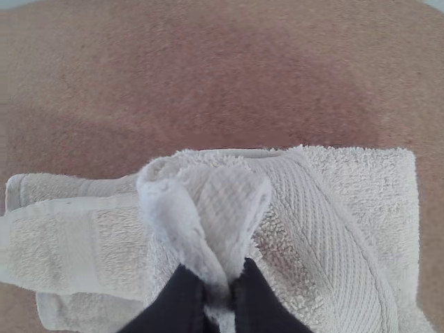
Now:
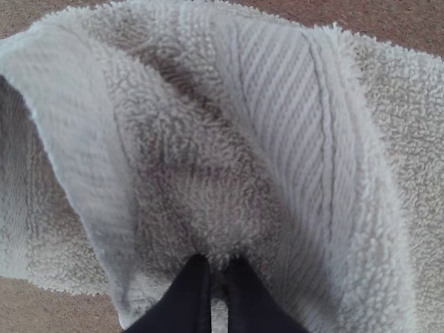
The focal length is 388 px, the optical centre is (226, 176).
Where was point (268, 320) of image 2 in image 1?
on the gripper
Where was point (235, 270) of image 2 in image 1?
on the gripper
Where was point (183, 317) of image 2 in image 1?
on the gripper
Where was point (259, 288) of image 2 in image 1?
on the gripper
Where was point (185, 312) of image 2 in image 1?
on the gripper
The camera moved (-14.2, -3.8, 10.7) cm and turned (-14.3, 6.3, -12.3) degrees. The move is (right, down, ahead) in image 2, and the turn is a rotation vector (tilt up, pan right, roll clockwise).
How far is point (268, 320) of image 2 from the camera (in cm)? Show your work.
Match in image 1: it moves with the camera, so can't triangulate
Depth ≈ 5.8 cm
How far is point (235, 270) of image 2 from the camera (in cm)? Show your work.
Match in image 1: it moves with the camera, so can't triangulate
Depth ≈ 8.3 cm
